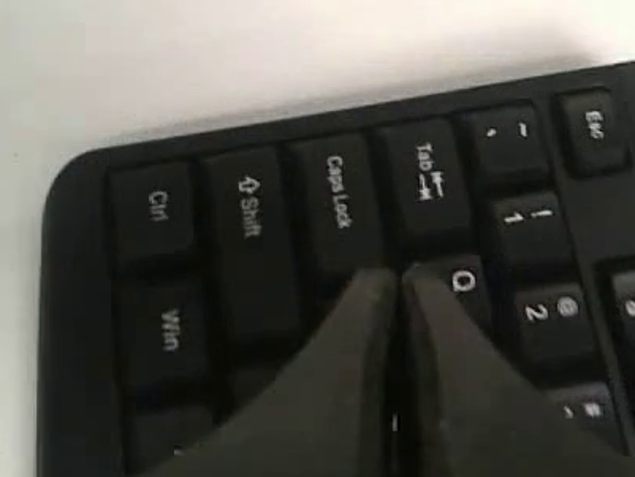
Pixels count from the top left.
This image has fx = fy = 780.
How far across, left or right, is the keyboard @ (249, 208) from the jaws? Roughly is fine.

0.03m left

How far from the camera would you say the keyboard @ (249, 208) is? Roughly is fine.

~0.17m

